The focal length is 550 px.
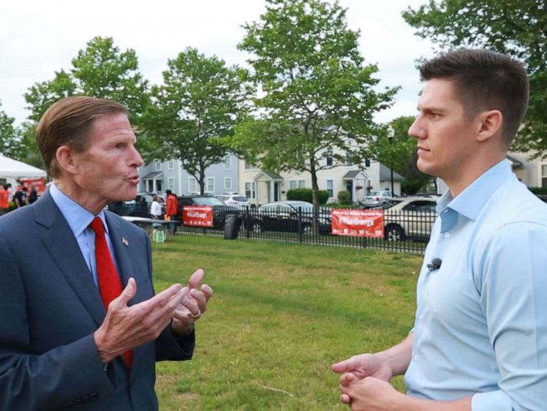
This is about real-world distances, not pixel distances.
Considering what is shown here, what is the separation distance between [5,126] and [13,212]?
72.3 metres

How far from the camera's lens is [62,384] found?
1.80m

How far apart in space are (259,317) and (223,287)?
100 inches

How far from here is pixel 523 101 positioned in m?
1.71

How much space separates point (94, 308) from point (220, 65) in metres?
38.7

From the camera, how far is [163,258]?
48.0 feet

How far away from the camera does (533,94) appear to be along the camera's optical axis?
20.6m

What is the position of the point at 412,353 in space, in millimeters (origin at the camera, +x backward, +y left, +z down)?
(-1868, -470, 500)

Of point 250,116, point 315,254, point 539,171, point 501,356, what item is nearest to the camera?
point 501,356

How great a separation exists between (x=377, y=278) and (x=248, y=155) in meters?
14.5

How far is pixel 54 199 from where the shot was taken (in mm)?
2219

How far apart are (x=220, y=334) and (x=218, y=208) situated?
15422 millimetres

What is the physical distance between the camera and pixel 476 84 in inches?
66.2

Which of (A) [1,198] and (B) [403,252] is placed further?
(A) [1,198]

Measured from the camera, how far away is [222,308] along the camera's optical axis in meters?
8.54

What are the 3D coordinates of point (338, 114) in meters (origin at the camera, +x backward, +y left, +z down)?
(-22.92, -2.69, -3.76)

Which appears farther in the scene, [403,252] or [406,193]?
[406,193]

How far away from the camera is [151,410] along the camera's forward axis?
223cm

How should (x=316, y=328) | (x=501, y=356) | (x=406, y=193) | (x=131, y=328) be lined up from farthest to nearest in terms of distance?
(x=406, y=193), (x=316, y=328), (x=131, y=328), (x=501, y=356)

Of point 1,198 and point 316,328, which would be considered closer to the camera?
point 316,328

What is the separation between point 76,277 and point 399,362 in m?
1.25

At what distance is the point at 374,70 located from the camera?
22.0 m

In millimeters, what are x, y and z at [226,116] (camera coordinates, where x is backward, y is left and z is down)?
(-38769, 3273, -6261)
